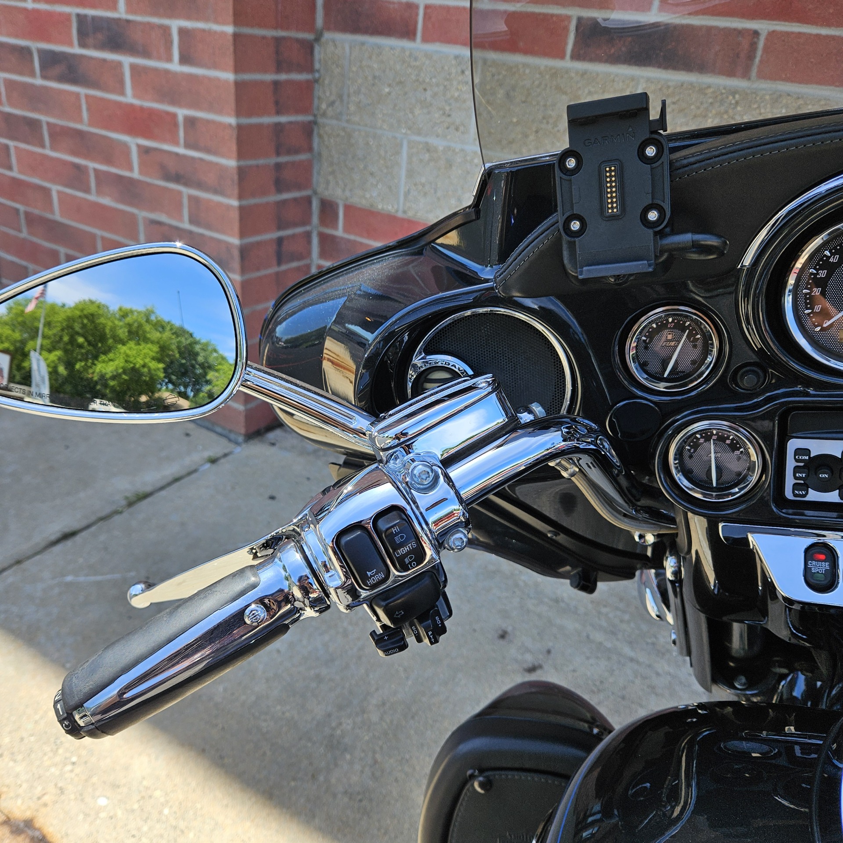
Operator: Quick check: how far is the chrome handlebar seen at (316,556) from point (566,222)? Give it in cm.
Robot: Around 23.5 cm, point to point.
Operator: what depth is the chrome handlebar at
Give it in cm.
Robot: Depth: 56.2 cm.
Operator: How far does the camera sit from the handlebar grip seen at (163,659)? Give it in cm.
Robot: Its depth is about 55.2 cm.
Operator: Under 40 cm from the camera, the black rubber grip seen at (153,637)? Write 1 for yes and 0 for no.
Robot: 0
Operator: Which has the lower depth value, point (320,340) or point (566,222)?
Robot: That would be point (566,222).
